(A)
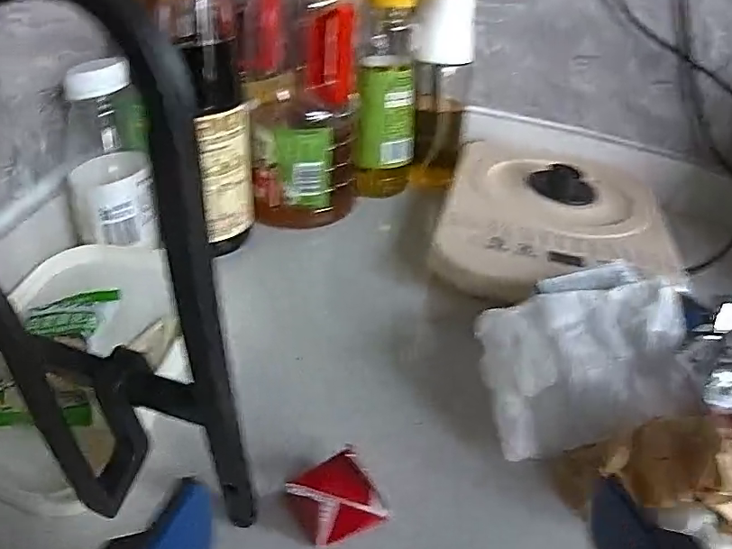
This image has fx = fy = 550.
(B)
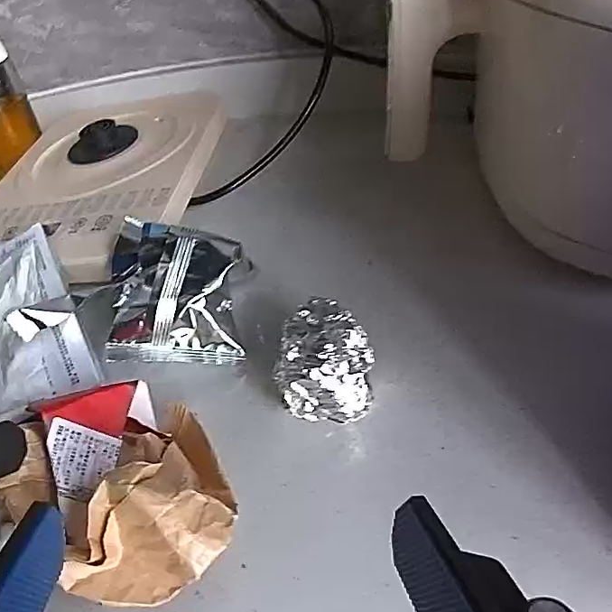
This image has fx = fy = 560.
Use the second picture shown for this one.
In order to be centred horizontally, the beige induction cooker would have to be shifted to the right.
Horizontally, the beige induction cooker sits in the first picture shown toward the right.
